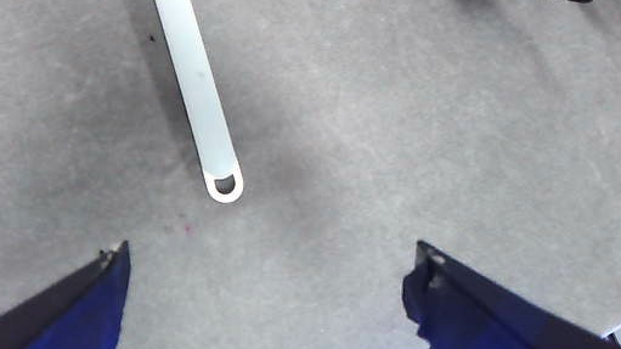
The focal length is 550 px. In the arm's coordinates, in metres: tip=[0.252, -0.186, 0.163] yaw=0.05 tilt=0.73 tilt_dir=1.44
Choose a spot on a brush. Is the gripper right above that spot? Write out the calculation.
Brush: at (184, 40)
Spot straight below the gripper: (225, 311)
Error right in the image ≈ -0.027 m
Error up in the image ≈ 0.138 m
Image right, in the arm's axes = (cos(yaw), sin(yaw)) = (cos(0.05), sin(0.05)) = (0.999, 0.050)
Image up, in the arm's axes = (-sin(yaw), cos(yaw)) = (-0.050, 0.999)
Move = error right * image right + error up * image up = -0.027 * (0.999, 0.050) + 0.138 * (-0.050, 0.999) = (-0.034, 0.137) m
New position = tip + move = (0.252, -0.186) + (-0.034, 0.137) = (0.218, -0.049) m
Length of the move = sqrt((-0.034)^2 + 0.137^2) = 0.141 m
Lined up (within 0.02 m)? 0.141 >= 0.02, so no
